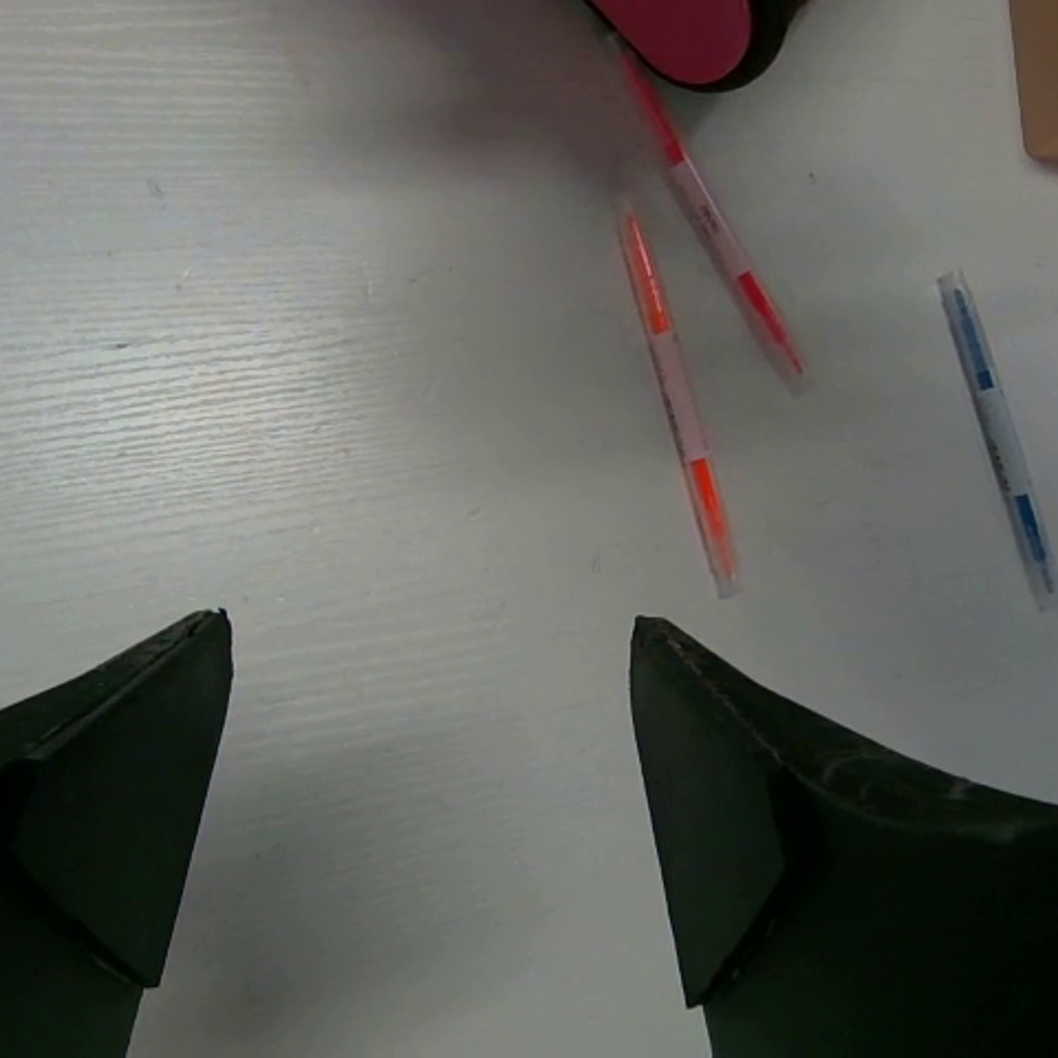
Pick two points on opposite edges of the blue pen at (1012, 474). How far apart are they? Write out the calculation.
Actual size ~ 15.3 cm
Edges: (950, 273), (1052, 604)
Size in pixels = sqrt((1052 - 950)**2 + (604 - 273)**2) = 346 px
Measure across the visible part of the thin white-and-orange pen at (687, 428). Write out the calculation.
Actual size ~ 15.1 cm
Edges: (625, 204), (733, 593)
Size in pixels = sqrt((733 - 625)**2 + (593 - 204)**2) = 404 px
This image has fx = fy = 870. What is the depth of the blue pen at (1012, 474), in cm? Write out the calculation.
Distance from the camera = focal length * actual size / size in pixels = 870 * 15.3 / 346 = 38.5 cm
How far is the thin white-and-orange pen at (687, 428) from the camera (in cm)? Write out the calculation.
Distance from the camera = focal length * actual size / size in pixels = 870 * 15.1 / 404 = 32.5 cm
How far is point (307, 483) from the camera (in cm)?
27.8
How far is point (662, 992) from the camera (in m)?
0.31
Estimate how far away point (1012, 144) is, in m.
0.39
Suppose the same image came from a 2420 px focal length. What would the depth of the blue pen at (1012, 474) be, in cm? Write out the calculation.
Distance from the camera = focal length * actual size / size in pixels = 2420 * 15.3 / 346 = 107.0 cm
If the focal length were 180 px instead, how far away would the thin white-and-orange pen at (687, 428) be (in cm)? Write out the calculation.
Distance from the camera = focal length * actual size / size in pixels = 180 * 15.1 / 404 = 6.7 cm
